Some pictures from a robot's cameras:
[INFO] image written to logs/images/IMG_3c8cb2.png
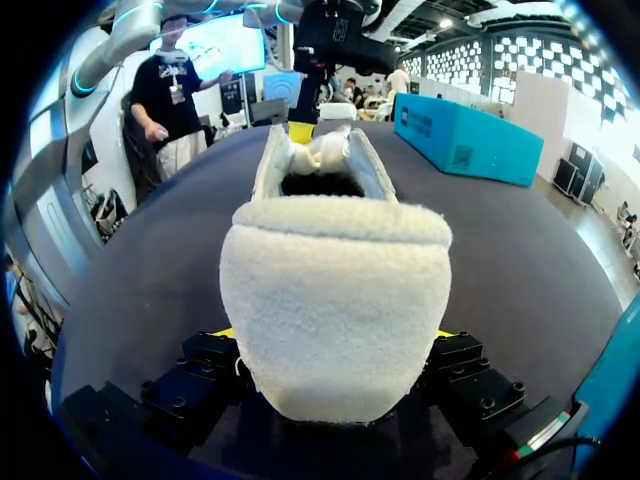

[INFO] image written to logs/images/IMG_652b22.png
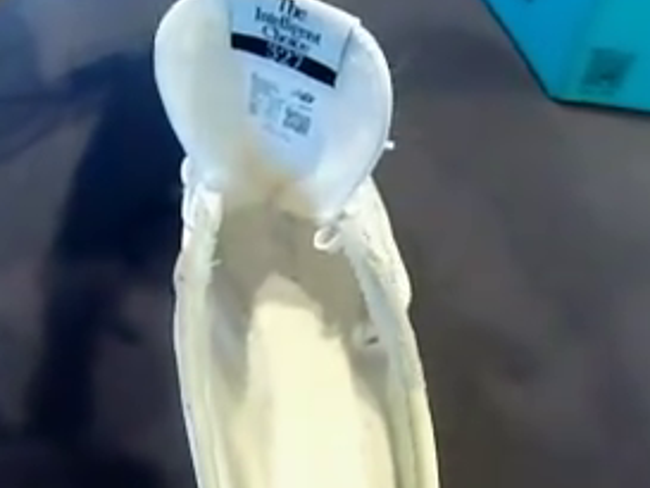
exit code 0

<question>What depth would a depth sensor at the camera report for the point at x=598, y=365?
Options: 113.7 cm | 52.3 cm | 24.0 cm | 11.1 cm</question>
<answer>24.0 cm</answer>
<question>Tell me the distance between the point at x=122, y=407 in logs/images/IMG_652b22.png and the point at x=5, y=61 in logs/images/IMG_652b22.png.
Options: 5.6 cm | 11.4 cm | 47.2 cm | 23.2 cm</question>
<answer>47.2 cm</answer>
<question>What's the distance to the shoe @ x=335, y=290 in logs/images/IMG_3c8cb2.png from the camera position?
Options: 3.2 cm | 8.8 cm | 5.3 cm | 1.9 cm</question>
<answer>5.3 cm</answer>
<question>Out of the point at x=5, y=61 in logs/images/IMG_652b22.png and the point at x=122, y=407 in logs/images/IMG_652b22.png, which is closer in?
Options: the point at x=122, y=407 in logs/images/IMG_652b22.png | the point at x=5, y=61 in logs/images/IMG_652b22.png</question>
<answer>the point at x=122, y=407 in logs/images/IMG_652b22.png</answer>
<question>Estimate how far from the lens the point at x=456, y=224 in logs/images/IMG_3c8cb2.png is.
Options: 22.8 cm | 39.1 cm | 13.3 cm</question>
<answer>22.8 cm</answer>
